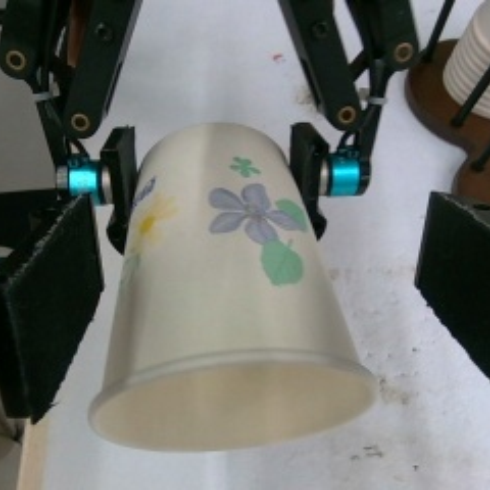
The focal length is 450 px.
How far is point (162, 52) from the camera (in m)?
0.35
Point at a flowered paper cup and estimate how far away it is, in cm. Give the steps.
Location: (243, 399)
Edges: (141, 176), (250, 444)
Span in the image = √((250 − 141)² + (444 − 176)²) = 289 px
Real span ≈ 8.7 cm
Distance = focal length × real span ÷ span in the image = 450 × 8.7 ÷ 289 = 13.5 cm
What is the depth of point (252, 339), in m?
0.08
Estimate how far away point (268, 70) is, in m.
0.34
